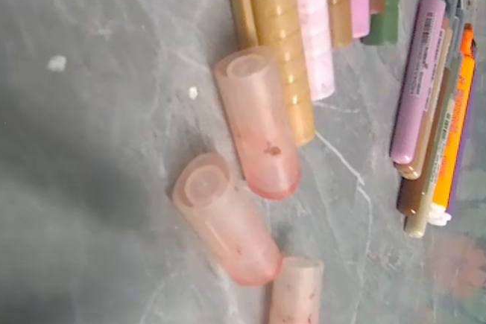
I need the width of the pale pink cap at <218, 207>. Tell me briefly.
Around 0.016 m across.
